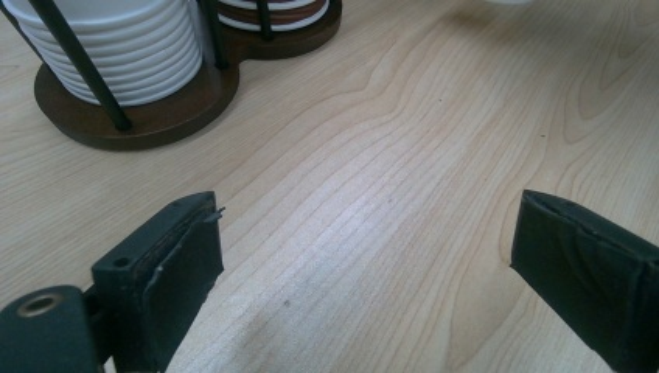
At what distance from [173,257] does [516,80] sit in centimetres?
24.2

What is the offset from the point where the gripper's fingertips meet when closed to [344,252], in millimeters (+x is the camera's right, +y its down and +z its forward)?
(-3, 23, 39)

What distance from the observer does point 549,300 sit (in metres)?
0.080

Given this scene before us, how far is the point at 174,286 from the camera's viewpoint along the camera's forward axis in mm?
71

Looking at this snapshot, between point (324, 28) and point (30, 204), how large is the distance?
0.189 m

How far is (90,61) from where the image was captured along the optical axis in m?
0.134

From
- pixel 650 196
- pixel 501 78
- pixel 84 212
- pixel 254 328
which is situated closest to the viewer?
pixel 254 328

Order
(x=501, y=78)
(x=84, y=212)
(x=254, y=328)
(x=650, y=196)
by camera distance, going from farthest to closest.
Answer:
(x=501, y=78)
(x=650, y=196)
(x=84, y=212)
(x=254, y=328)

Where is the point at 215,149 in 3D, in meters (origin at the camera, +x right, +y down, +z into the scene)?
(-0.060, -0.019, 0.177)

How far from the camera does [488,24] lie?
26.3 centimetres

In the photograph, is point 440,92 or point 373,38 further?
point 373,38

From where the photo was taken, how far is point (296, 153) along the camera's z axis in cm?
18.0

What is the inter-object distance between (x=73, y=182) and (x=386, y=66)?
19.1 centimetres

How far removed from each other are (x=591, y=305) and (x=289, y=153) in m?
0.141

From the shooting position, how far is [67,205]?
6.06 inches

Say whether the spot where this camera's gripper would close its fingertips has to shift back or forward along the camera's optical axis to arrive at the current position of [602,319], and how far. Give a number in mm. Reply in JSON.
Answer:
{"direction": "back", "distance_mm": 47}

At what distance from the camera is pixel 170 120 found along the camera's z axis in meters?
0.171

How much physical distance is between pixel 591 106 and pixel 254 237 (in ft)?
0.754

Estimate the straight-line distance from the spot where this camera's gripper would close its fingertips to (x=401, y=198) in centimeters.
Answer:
6.3

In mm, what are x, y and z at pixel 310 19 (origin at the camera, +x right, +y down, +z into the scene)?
(-12, -109, 218)

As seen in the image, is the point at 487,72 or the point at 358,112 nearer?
the point at 358,112

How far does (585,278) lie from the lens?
6.8 centimetres

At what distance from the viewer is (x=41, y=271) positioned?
13.8 cm

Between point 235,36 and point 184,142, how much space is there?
0.265ft

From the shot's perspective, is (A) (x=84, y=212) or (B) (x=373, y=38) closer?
(A) (x=84, y=212)

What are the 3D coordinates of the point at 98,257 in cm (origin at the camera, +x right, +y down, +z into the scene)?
(-9.8, 3.0, 14.3)

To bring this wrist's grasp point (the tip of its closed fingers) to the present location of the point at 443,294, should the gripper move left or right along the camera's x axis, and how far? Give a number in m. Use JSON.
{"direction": "right", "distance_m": 0.039}
